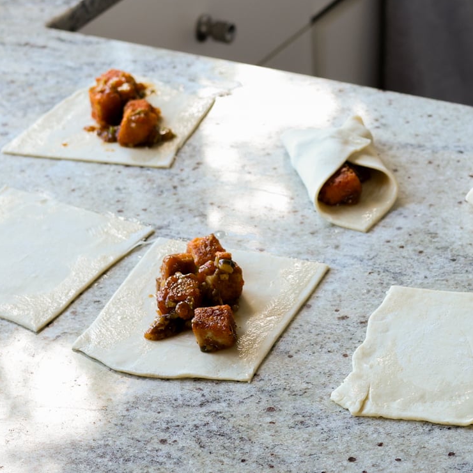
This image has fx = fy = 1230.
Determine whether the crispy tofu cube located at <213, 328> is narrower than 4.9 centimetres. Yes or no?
Yes
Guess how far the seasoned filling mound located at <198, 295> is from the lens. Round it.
65 centimetres
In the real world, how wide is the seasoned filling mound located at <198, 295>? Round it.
4 centimetres
